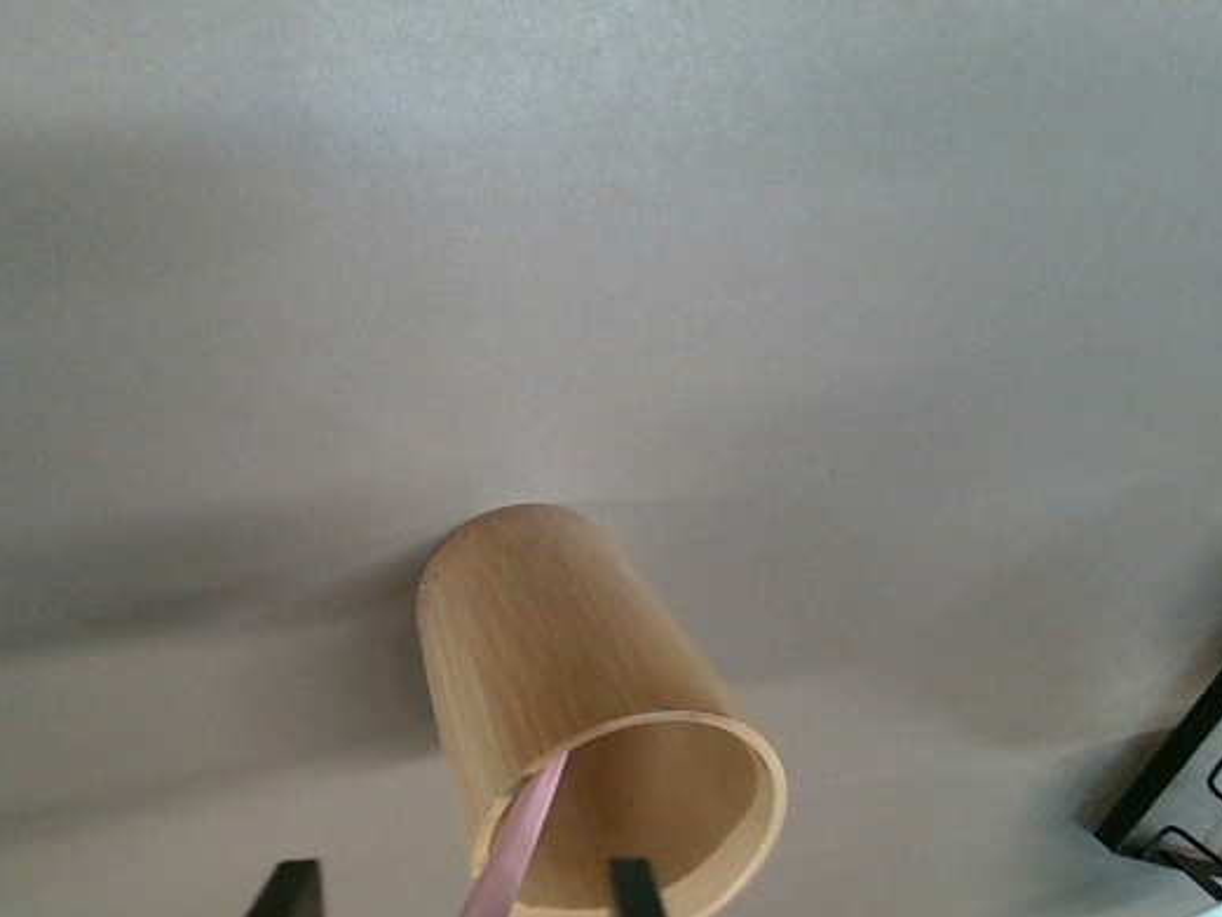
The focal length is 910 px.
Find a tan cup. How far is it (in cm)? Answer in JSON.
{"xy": [554, 655], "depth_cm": 24.1}
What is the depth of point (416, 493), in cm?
30.3
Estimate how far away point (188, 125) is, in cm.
24.1
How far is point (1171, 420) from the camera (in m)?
0.36
